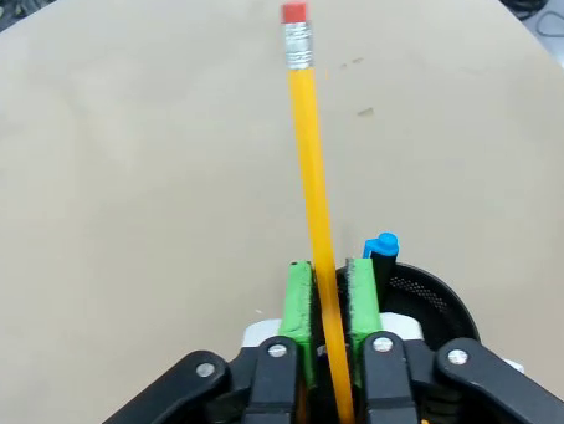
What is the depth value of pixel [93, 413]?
268 millimetres
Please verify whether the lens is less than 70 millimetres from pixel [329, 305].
No
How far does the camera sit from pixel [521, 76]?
333 millimetres
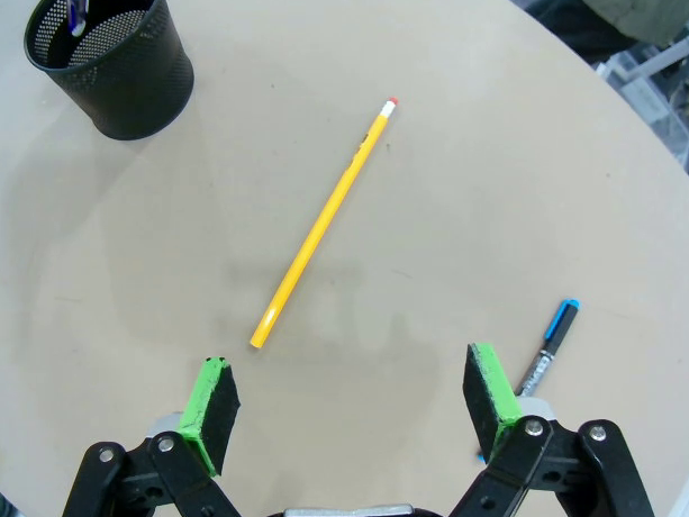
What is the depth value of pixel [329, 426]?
240 millimetres
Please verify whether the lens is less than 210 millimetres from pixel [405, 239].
No
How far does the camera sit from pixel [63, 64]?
189 millimetres
